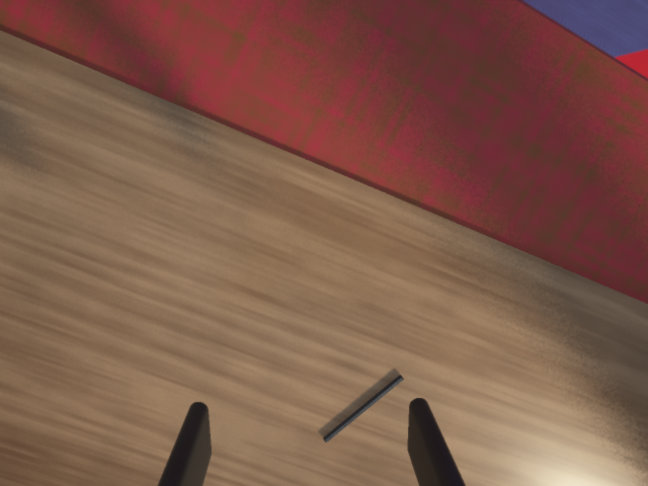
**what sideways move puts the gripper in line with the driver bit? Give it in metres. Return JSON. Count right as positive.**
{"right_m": 0.027}

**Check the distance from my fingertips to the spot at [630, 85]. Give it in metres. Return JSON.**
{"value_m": 0.192}

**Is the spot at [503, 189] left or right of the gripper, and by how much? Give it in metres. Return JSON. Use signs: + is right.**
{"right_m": 0.087}

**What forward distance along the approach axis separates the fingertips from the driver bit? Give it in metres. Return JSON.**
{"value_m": 0.062}

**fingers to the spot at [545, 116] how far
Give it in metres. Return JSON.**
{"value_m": 0.159}

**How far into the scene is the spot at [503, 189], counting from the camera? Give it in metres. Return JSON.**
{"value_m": 0.200}

